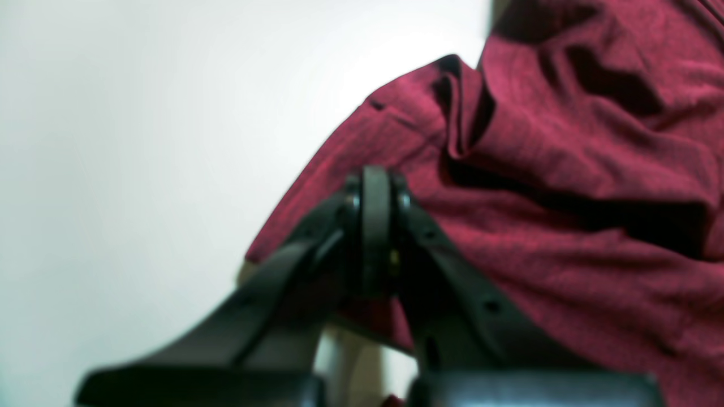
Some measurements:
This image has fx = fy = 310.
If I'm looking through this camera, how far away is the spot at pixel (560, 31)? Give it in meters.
0.156m
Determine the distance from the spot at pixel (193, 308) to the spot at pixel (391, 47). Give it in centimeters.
16.0cm
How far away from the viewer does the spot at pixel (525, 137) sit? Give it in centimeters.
13.0cm
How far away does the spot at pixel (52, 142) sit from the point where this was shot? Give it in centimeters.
13.8cm
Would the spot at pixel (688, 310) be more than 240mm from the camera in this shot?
no
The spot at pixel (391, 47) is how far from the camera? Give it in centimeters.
16.6cm
